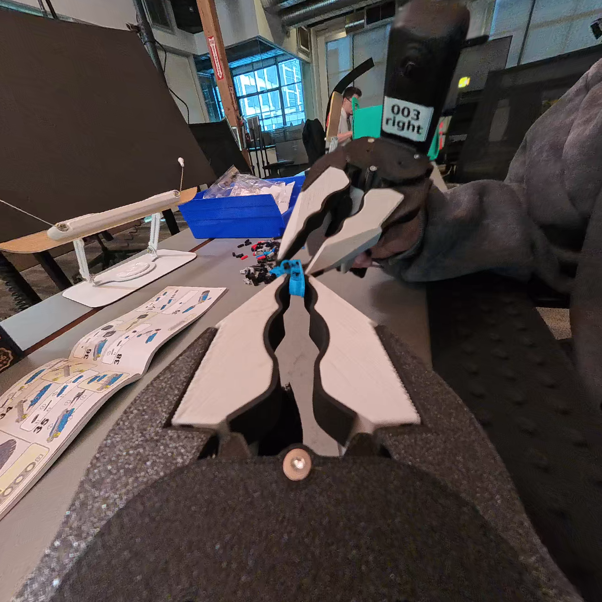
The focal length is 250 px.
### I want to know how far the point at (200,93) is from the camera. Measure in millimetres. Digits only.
4953

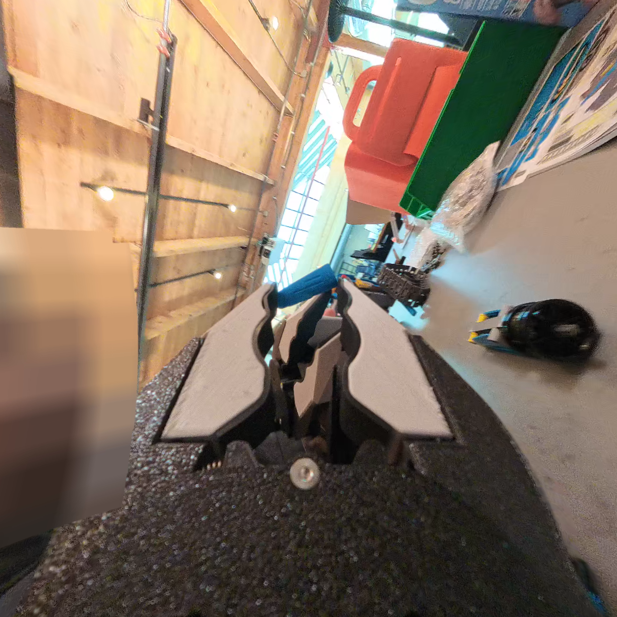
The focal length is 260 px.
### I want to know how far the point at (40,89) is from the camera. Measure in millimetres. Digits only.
1681

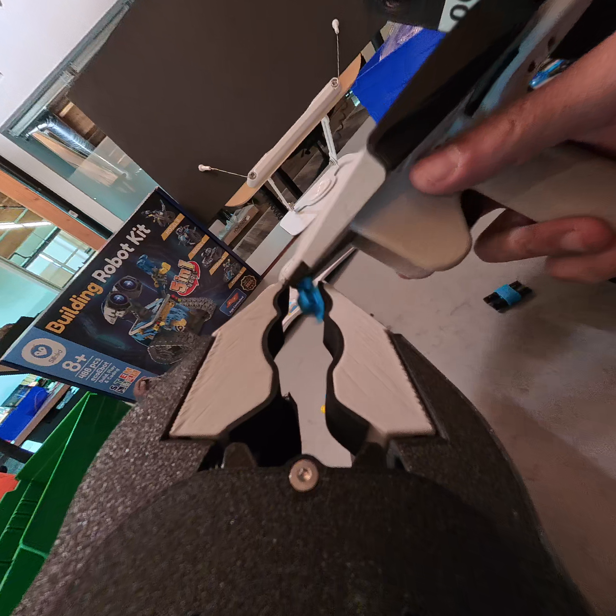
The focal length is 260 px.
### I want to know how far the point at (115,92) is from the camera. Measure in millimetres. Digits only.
408

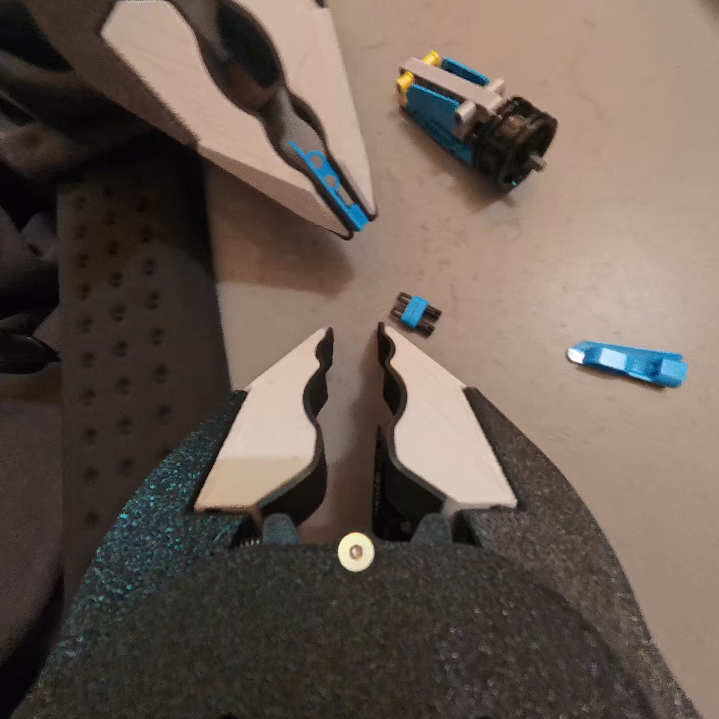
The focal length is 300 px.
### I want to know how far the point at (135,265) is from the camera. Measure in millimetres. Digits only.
175

